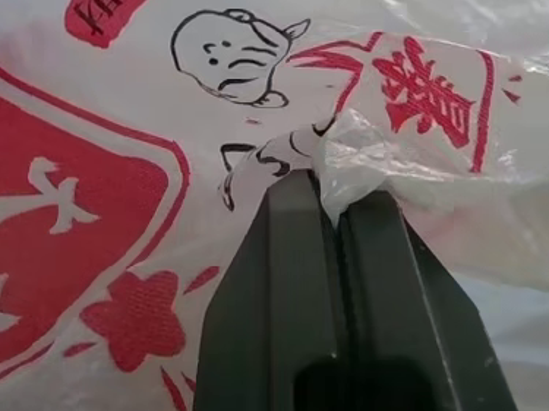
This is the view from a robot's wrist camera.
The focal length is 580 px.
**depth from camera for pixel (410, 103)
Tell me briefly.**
Around 12.2 centimetres.

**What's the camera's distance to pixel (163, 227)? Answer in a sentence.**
It's about 12.0 centimetres away.

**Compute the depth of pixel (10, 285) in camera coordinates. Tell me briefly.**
11.9 centimetres from the camera.

